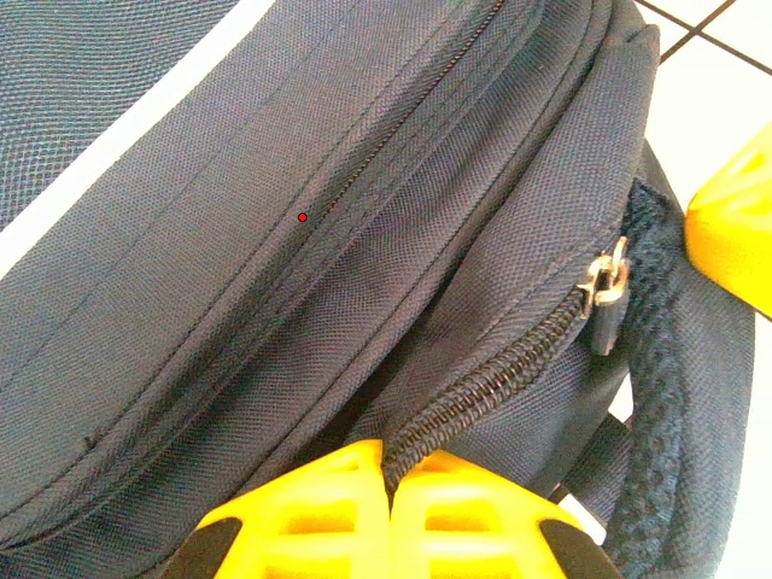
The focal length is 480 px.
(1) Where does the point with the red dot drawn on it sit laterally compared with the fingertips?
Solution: Maybe 2.0cm to the left.
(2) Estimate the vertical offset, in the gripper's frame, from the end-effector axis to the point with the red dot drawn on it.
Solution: A correction of 4.0cm up.
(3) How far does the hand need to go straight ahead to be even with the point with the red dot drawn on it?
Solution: I'd say 3.3cm.
